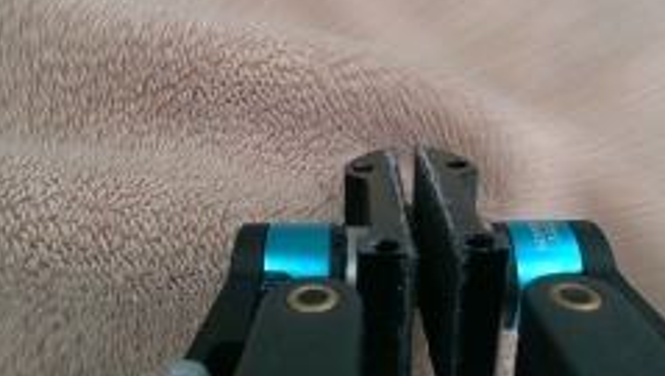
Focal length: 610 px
Seen from the camera, point (210,1) lies at a depth of 17.6 centimeters.
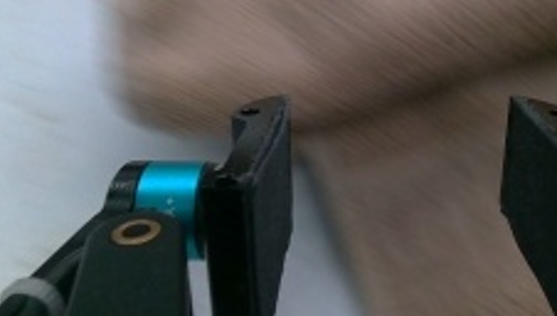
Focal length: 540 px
Seen from the camera, point (35,87) lies at a depth of 20.7 centimeters.
